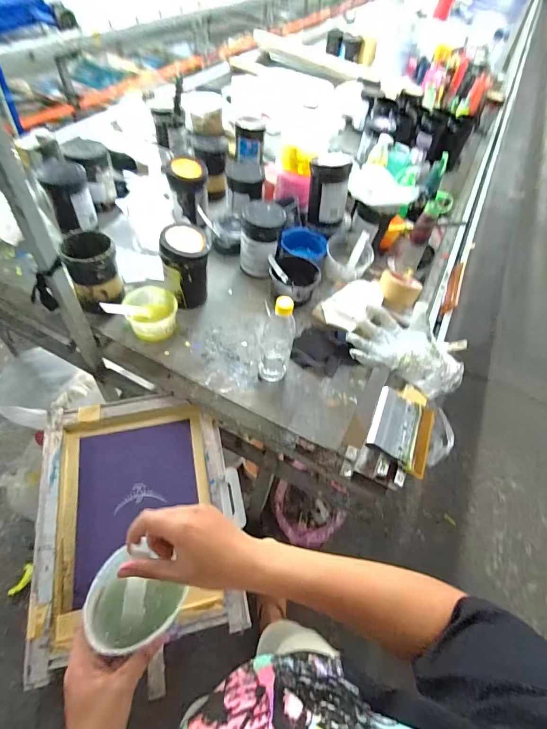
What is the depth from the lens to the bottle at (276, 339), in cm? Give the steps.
Edge pixels: (286, 295), (266, 382)
Physical size across the view ≈ 18.1 cm
Size in pixels = √((286 - 266)² + (382 - 295)²) = 89 px
Focal length ≈ 360 px
Distance from the camera = focal length · physical size / size in pixels = 360 · 18.1 / 89 = 73.2 cm
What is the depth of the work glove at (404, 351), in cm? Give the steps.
Edge pixels: (358, 323), (463, 376)
Physical size across the view ≈ 27.1 cm
Size in pixels = √((463 - 358)² + (376 - 323)²) = 118 px
Distance from the camera = focal length · physical size / size in pixels = 360 · 27.1 / 118 = 82.7 cm
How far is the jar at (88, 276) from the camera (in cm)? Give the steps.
Edge pixels: (67, 235), (100, 312)
Physical size across the view ≈ 18.7 cm
Size in pixels = √((100 - 67)² + (312 - 235)²) = 84 px
Distance from the camera = focal length · physical size / size in pixels = 360 · 18.7 / 84 = 80.1 cm
